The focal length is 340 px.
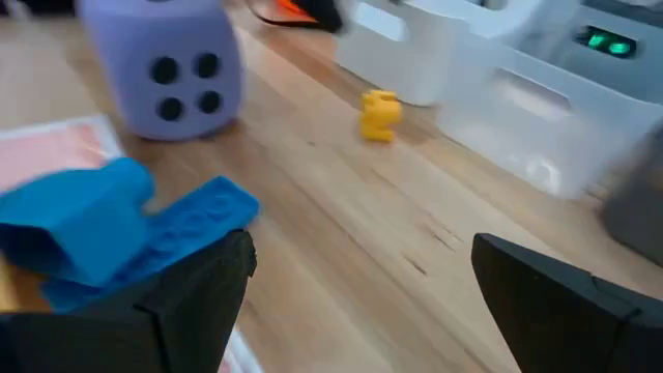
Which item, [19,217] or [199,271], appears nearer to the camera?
[199,271]

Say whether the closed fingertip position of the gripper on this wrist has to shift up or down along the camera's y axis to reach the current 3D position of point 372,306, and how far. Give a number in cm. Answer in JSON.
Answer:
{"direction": "down", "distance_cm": 4.0}

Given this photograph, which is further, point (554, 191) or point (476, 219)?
point (554, 191)

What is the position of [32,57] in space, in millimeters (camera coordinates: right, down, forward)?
(-261, -114, 292)

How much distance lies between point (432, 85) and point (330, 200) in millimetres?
152

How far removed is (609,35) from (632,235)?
22.1cm

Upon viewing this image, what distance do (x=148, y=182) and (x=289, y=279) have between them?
0.087 m

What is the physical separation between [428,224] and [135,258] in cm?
16.0

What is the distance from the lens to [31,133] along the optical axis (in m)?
0.196

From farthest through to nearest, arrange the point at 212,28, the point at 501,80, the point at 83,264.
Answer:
the point at 501,80 > the point at 212,28 > the point at 83,264

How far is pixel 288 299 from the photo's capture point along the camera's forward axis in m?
0.163

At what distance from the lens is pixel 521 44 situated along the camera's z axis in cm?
36.5

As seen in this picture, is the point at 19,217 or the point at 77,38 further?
the point at 77,38

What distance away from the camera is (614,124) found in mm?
191

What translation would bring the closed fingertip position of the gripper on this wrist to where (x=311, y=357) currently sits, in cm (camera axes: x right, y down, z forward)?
(-1.9, 5.5, 3.6)

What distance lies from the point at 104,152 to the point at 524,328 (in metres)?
0.218

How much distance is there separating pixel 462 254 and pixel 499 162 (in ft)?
0.327

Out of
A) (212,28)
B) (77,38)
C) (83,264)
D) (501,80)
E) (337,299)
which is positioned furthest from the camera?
(77,38)

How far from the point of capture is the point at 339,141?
259mm

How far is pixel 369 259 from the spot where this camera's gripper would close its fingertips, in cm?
8.0

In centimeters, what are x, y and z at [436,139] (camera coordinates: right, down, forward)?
(8.6, -4.0, 27.7)

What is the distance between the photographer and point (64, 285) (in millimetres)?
141

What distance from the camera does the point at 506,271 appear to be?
0.088m

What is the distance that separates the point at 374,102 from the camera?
0.248m

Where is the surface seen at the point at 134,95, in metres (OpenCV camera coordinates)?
(-0.118, -0.055, 0.201)

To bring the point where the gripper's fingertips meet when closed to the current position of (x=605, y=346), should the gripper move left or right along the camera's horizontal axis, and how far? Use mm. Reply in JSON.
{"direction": "right", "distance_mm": 39}

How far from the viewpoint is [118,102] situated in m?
0.207
